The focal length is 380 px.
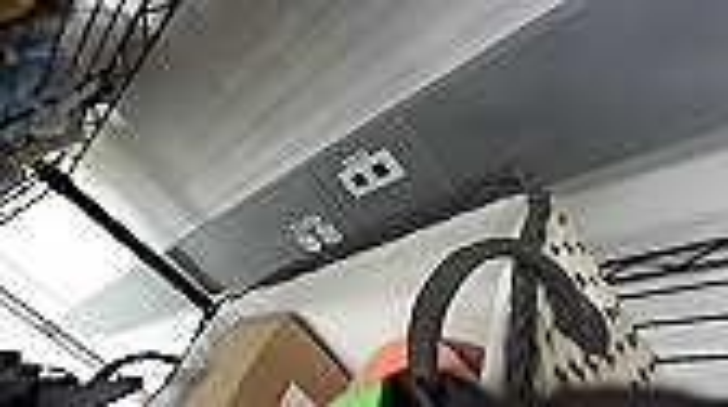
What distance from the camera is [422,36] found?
0.998 feet

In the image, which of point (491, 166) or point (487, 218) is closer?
point (487, 218)

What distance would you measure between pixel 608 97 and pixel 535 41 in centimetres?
6.4

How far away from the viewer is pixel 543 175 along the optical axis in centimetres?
31.2

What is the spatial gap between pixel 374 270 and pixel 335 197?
0.424 ft

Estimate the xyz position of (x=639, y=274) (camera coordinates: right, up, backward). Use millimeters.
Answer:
(271, -65, -357)

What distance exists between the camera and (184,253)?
0.662 m

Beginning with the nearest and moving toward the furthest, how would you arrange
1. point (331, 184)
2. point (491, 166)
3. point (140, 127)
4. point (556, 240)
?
point (556, 240) → point (491, 166) → point (331, 184) → point (140, 127)

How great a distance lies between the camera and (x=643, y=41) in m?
0.230

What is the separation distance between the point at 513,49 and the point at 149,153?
0.518m

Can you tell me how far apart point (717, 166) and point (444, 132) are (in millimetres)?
214

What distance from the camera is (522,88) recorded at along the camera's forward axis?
276 millimetres

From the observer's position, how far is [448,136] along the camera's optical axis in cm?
31.4

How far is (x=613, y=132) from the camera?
0.271 meters

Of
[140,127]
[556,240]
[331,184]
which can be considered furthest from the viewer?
[140,127]

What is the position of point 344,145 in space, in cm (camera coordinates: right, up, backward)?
(-0.8, 5.8, -35.5)

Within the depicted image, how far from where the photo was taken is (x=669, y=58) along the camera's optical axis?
230mm

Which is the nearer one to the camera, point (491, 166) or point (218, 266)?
point (491, 166)

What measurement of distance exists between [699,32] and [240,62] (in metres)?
0.374

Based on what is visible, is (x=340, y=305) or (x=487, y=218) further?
(x=340, y=305)

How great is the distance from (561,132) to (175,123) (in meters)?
0.453

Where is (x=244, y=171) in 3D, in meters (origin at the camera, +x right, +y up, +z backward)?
(-0.146, 0.048, -0.508)

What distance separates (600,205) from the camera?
0.351m
